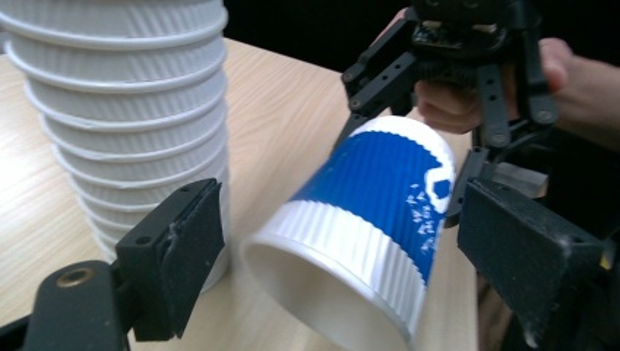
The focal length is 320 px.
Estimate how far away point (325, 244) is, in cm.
9.9
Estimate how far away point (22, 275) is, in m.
0.204
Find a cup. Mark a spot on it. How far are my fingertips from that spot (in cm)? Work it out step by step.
Where the fingertips would meet: pixel (337, 196), depth ≈ 11.4 cm
Cup: pixel (338, 255), depth ≈ 9.7 cm
Ahead = object depth - fingertip depth = 9.7 - 11.4 = -1.7 cm
Right of the fingertips ≈ -0.1 cm
Down from the fingertips ≈ 1.7 cm
Straight-line distance = √(ahead² + right² + down²) = √((-1.7)² + (-0.1)² + 1.7²) = 2.4 cm
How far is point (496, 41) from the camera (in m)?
0.165
